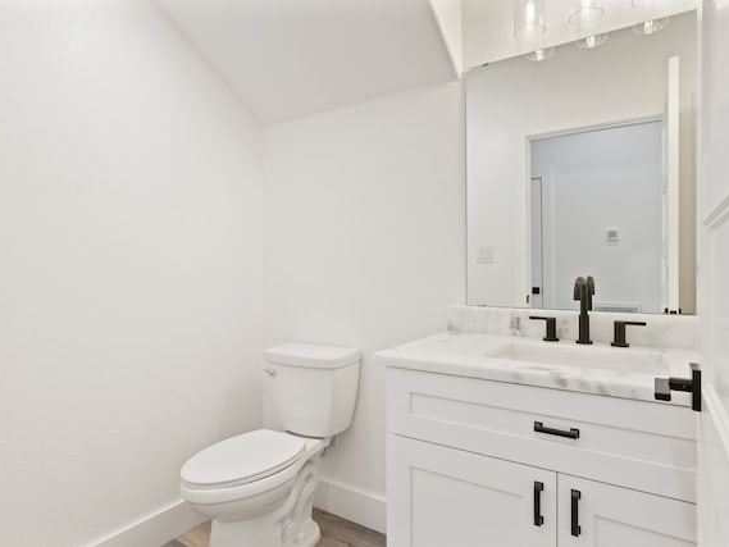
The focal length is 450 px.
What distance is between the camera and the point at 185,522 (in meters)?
1.98

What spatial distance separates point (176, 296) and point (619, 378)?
1740 mm

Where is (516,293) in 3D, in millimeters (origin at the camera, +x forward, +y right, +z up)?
(1664, 575, -77)

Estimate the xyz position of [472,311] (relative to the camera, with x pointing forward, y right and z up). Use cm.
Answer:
(173, 42, -15)

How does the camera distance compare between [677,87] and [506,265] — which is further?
[506,265]

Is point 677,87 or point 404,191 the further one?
point 404,191

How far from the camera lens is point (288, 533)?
1.77 meters

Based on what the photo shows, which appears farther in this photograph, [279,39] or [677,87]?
[279,39]

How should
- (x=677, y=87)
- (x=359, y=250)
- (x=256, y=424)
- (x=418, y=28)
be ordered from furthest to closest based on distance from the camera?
(x=256, y=424)
(x=359, y=250)
(x=418, y=28)
(x=677, y=87)

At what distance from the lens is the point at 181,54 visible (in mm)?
2011

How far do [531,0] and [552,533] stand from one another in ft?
5.68

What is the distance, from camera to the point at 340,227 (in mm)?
2097

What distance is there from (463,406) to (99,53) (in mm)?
1829

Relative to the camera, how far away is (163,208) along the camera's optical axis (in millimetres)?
1949

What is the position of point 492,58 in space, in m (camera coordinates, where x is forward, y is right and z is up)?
(1.72, 0.50, 0.84)

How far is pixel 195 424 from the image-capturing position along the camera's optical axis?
207 cm

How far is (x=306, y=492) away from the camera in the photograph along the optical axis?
186 centimetres

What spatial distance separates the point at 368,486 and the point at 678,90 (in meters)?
1.91

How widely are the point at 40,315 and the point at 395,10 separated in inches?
65.3

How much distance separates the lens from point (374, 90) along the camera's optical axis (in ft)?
6.36

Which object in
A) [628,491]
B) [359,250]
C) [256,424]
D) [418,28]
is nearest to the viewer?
[628,491]

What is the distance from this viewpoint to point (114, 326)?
70.1 inches

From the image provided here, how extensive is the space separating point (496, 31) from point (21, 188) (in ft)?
5.89
